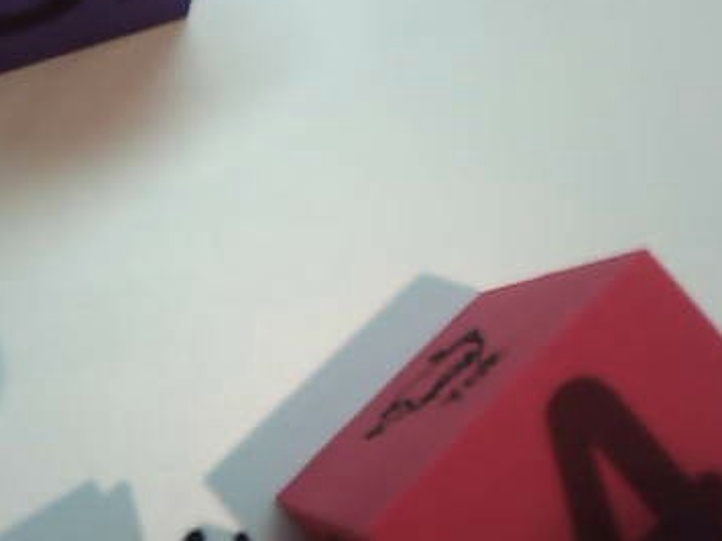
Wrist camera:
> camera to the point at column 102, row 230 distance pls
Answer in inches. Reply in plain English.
Somewhere near 5.8 inches.
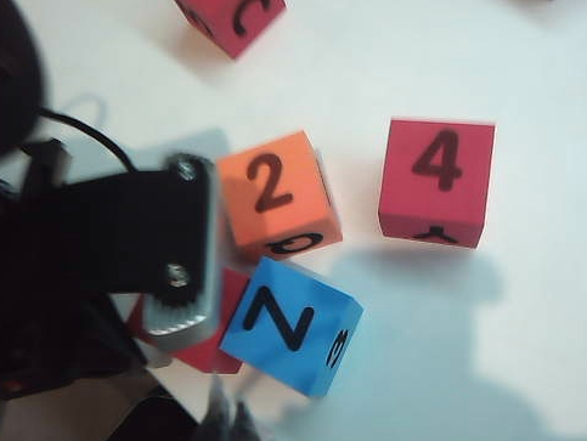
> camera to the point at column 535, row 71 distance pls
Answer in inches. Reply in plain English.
Somewhere near 12.6 inches.
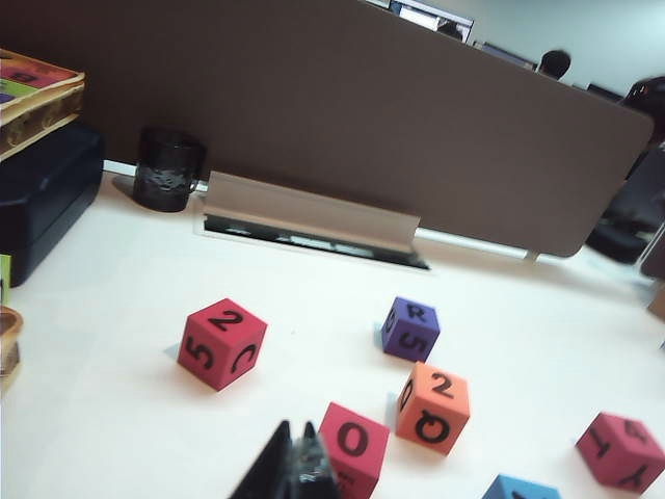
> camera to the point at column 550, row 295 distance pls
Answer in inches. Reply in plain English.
Somewhere near 34.2 inches.
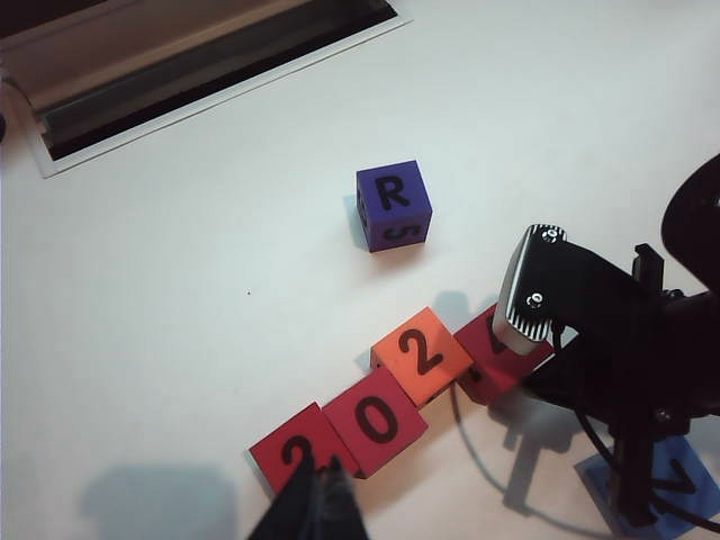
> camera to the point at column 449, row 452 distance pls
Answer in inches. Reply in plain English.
Somewhere near 14.6 inches.
